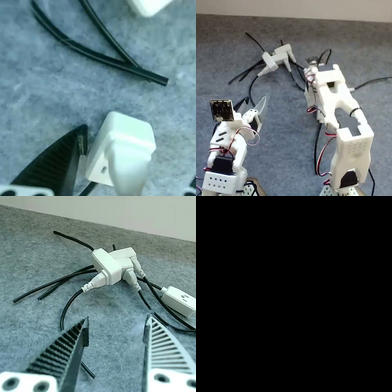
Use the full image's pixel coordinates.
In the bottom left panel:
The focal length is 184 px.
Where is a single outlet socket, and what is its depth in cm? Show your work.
Location: (179, 300)
Endpoints: (172, 309), (183, 291)
Apparent size = sqrt((183 - 172)^2 + (309 - 291)^2) = 21 px
Actual size ≈ 3.1 cm
Depth = focal length * actual size / apparent size = 184 * 3.1 / 21 = 27.2 cm
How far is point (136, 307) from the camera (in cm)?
26.2
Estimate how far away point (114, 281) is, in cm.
25.3
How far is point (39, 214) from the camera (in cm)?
38.9
